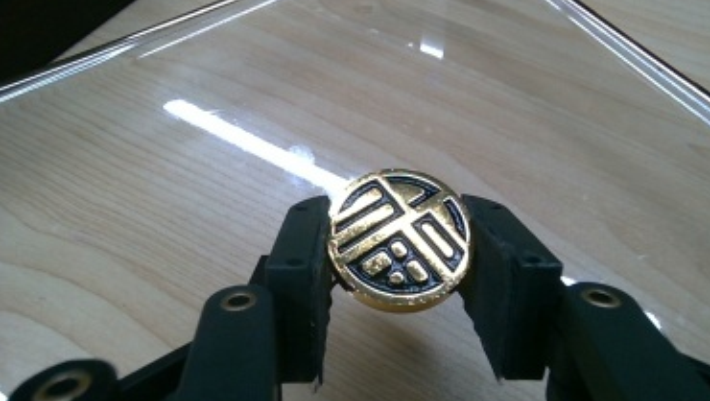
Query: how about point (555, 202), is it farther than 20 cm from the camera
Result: no
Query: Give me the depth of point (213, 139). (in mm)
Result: 165 mm
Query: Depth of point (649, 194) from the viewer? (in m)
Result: 0.158 m
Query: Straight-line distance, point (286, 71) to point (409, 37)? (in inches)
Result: 2.4 in
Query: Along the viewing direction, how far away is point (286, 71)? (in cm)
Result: 18.5 cm
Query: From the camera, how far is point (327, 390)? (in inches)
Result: 4.7 in
